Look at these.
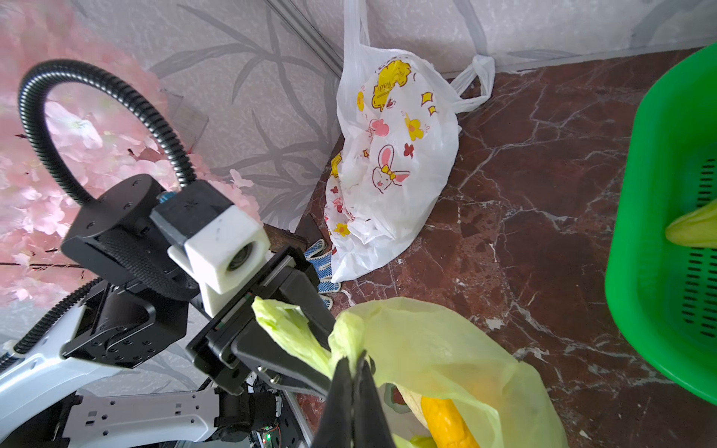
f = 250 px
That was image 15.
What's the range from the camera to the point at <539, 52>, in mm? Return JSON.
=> {"value_mm": 409}
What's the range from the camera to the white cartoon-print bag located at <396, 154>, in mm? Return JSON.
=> {"value_mm": 375}
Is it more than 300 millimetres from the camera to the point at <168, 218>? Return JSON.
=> {"value": false}
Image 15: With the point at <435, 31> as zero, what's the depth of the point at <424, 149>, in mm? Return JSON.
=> {"value_mm": -128}
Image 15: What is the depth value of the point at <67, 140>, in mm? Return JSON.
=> {"value_mm": 212}
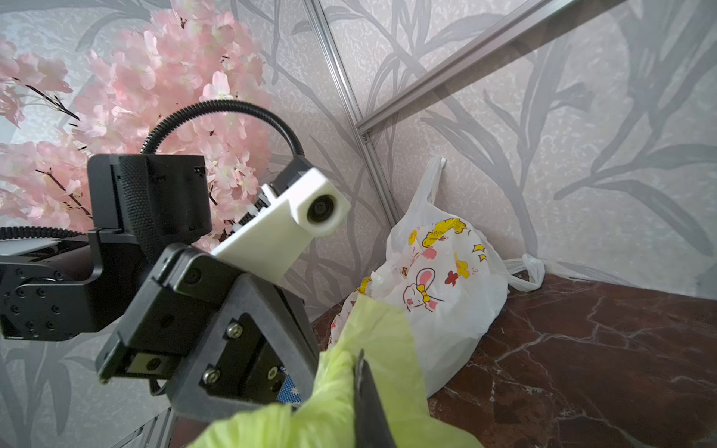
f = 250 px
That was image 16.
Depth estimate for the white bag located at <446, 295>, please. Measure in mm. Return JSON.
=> {"value_mm": 333}
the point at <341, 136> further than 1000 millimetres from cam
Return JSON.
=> {"value": false}
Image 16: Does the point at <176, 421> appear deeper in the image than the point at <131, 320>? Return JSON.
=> {"value": true}
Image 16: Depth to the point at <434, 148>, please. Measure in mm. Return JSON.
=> {"value_mm": 593}
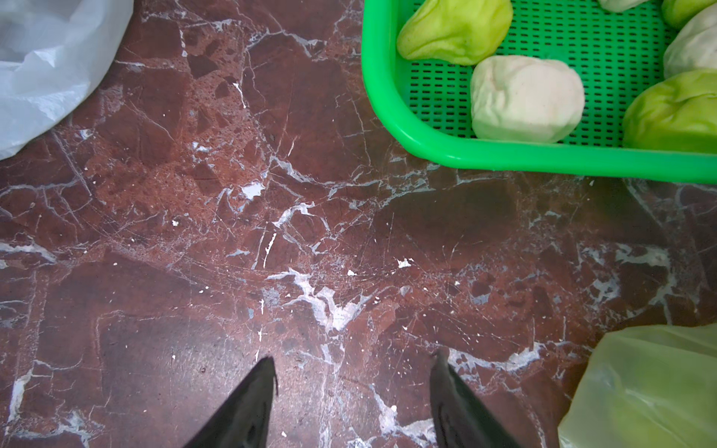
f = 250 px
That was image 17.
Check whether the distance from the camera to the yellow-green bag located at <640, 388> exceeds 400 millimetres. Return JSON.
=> {"value": false}
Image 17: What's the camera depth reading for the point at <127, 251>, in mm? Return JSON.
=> {"value_mm": 236}
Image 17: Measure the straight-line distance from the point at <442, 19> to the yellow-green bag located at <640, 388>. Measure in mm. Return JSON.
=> {"value_mm": 301}
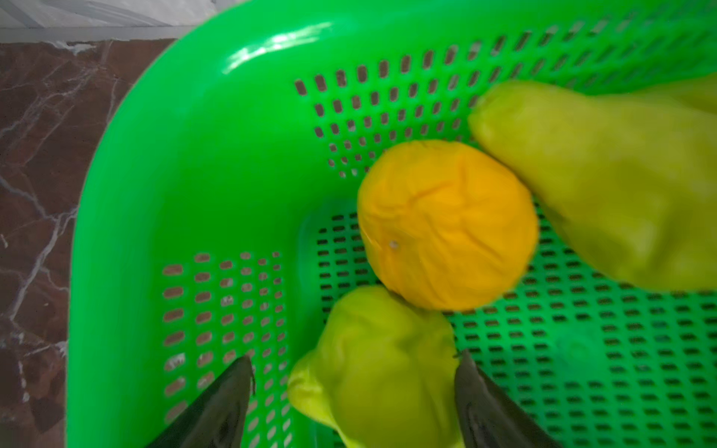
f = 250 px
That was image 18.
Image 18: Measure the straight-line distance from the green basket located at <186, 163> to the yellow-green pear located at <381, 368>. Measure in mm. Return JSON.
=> {"value_mm": 95}
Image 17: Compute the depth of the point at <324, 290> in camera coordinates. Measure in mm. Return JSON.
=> {"value_mm": 233}
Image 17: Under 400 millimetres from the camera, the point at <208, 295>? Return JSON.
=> {"value": true}
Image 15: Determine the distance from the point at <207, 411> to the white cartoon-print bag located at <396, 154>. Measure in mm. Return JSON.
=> {"value_mm": 510}
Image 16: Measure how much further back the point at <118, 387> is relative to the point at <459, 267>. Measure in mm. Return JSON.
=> {"value_mm": 194}
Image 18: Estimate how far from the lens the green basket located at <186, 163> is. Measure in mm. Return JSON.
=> {"value_mm": 88}
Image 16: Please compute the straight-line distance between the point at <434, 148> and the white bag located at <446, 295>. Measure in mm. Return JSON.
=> {"value_mm": 372}
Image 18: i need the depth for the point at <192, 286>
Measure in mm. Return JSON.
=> {"value_mm": 98}
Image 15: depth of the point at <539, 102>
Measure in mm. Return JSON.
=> {"value_mm": 382}
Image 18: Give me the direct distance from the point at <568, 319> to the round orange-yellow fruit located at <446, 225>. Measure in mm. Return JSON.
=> {"value_mm": 108}
